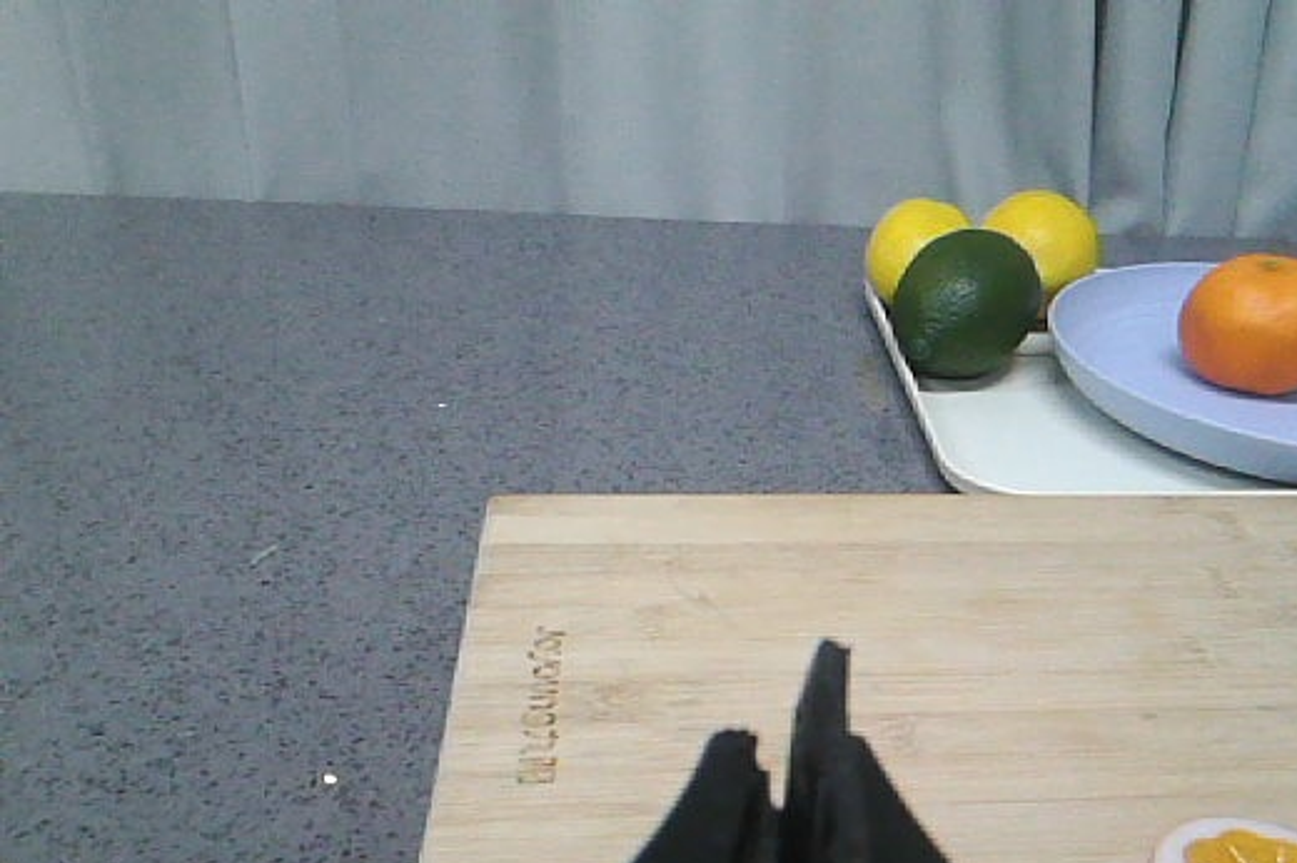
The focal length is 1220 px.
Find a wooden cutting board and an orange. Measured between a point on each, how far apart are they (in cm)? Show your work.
Wooden cutting board: pixel (1088, 674), depth: about 38.1 cm
Orange: pixel (1260, 318), depth: about 56.2 cm
Offset across the image: about 18.8 cm
Depth offset = 56.2 - 38.1 = 18.1 cm
Distance = sqrt(offset across the image^2 + depth offset^2) = sqrt(18.8^2 + 18.1^2) = 26.1 cm
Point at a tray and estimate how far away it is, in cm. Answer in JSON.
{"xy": [1016, 435], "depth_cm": 55.7}
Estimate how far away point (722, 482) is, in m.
0.503
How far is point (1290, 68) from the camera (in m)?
0.783
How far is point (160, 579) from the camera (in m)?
0.420
